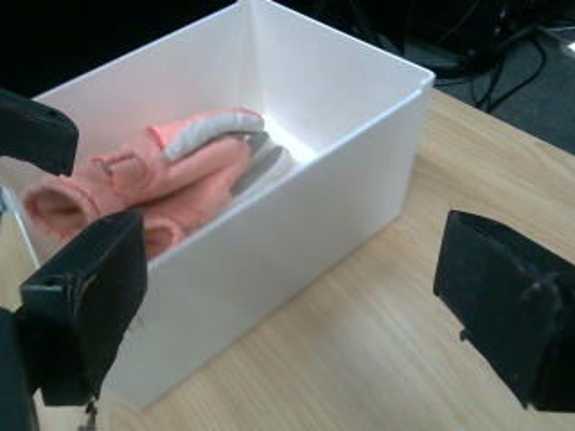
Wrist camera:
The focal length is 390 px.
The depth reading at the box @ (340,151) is 240 millimeters.
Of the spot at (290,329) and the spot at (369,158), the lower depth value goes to the spot at (369,158).
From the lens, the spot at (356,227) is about 326 millimeters away.
